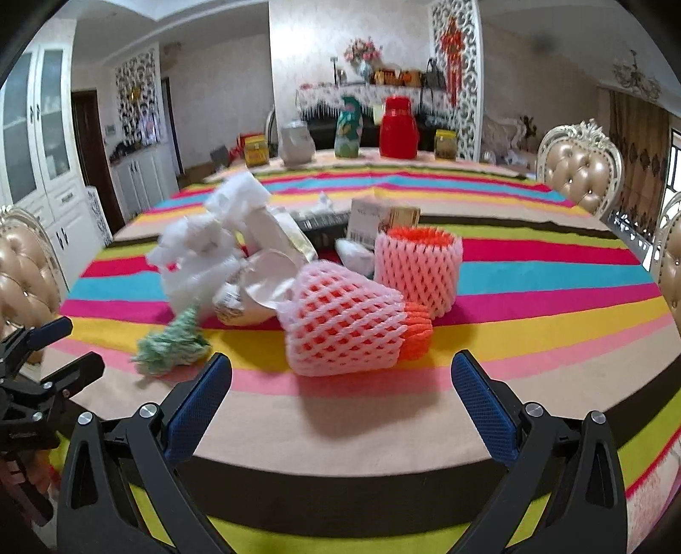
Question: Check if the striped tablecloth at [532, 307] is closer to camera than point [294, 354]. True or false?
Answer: false

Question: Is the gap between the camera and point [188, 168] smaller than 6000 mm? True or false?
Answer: true

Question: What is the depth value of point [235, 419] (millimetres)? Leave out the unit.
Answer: 161

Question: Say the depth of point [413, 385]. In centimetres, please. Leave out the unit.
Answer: 18.3

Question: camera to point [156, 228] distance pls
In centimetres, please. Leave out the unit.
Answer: 47.2

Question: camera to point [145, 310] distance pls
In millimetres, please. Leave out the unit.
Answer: 260

